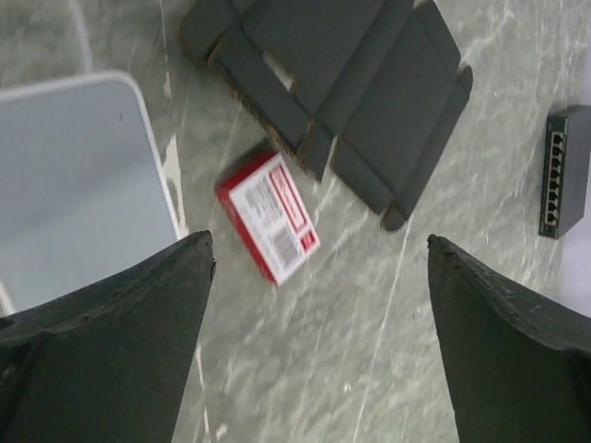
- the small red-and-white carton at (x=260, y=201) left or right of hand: Left.
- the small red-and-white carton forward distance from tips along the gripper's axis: 3 inches.
